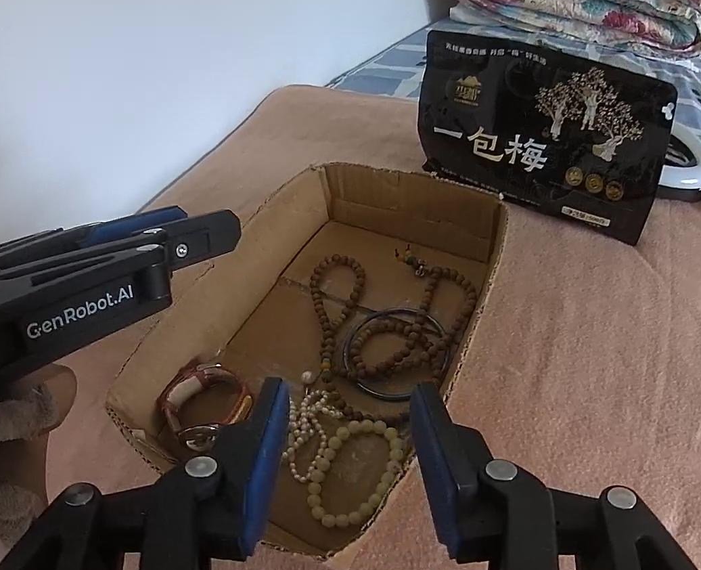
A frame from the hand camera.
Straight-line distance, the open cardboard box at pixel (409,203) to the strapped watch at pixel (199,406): 0.222 m.
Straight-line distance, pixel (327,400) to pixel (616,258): 0.269 m.
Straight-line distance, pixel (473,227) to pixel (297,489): 0.224 m.
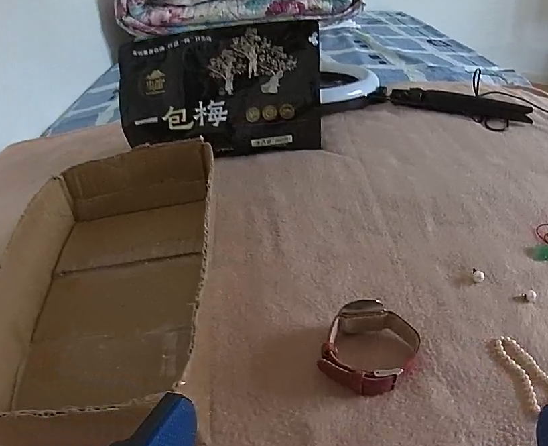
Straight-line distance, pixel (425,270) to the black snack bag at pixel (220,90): 0.304 m.
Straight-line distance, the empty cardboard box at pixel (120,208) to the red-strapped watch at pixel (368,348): 0.284 m.
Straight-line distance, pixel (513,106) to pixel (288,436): 0.546 m.
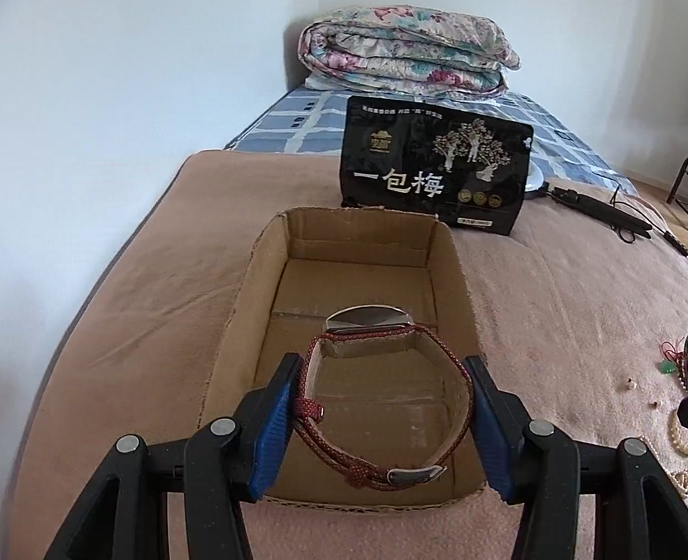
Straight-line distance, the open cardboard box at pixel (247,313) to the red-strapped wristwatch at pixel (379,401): 0.124 m.
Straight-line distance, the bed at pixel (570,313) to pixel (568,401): 0.116 m.
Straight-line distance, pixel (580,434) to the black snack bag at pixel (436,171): 0.334 m.
